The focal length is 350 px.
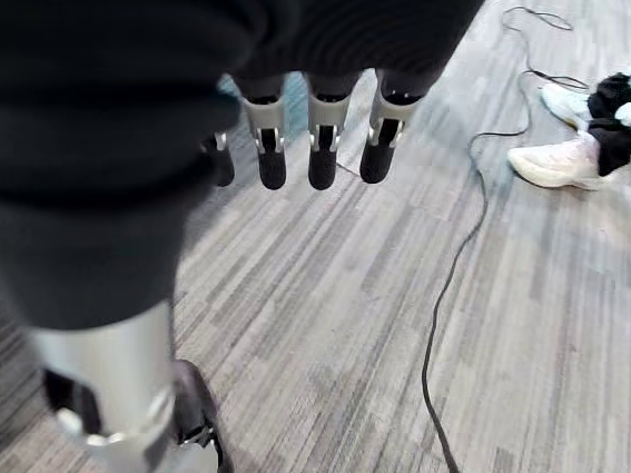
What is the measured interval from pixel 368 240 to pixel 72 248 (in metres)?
0.717

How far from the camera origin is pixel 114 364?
0.299 feet

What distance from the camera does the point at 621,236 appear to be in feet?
3.035

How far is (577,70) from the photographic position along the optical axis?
1.435 metres

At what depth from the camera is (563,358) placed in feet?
2.256

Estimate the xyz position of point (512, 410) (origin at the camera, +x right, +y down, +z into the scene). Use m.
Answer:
(0.356, 0.315, 0.613)

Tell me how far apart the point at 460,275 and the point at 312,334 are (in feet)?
1.183

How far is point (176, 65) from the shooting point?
0.067m

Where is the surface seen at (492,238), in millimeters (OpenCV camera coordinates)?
(425, 6, 839)

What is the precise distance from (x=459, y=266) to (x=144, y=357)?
0.771 meters

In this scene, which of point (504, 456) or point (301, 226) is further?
point (301, 226)

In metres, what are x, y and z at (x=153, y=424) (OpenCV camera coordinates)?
(-0.052, 0.060, 0.108)

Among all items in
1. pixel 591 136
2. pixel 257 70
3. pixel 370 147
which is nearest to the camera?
pixel 257 70

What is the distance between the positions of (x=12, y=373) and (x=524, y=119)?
4.681 ft

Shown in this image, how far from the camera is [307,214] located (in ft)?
2.557

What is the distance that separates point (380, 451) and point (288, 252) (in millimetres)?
393

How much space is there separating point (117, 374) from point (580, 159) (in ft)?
3.907

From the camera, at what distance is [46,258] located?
7.2 cm

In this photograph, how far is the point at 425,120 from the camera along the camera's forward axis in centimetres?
105.9

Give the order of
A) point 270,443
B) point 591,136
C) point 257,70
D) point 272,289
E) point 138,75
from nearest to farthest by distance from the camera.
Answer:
1. point 138,75
2. point 257,70
3. point 270,443
4. point 272,289
5. point 591,136

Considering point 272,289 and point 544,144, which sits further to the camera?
point 544,144

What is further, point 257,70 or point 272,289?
point 272,289

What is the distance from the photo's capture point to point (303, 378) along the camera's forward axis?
1.927ft
